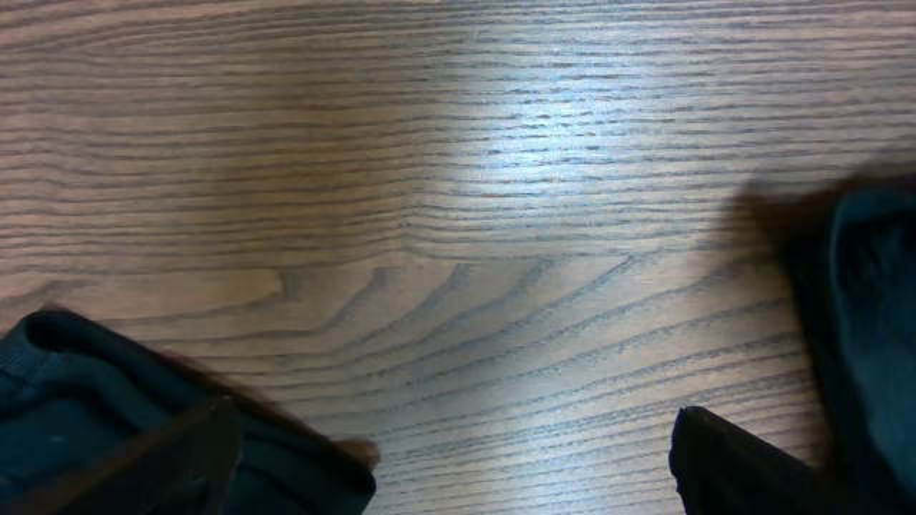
What's the depth of the black garment seen at x=850, y=259 in this frame, in cm?
Answer:
About 17 cm.
From the wrist camera, does the black garment seen at x=850, y=259 show up left or right of the gripper?
Answer:
I'd say right.
